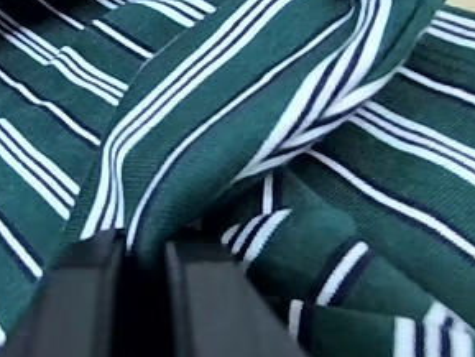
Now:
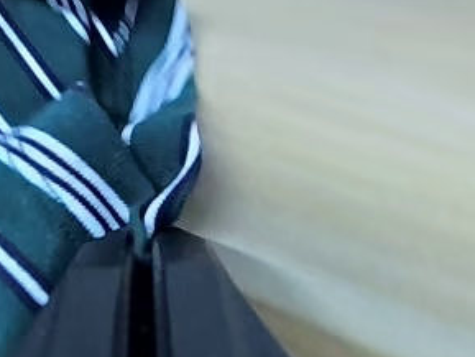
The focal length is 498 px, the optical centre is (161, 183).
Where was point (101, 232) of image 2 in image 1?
moved
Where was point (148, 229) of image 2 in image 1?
on the gripper
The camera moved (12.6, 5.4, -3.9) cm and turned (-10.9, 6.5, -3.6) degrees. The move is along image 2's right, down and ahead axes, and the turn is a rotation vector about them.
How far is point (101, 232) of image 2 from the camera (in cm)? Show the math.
In image 1: it moved, so can't triangulate
Depth by eye ≈ 9.8 cm
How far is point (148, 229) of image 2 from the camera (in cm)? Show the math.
In image 1: it moves with the camera, so can't triangulate
Depth by eye ≈ 9.6 cm
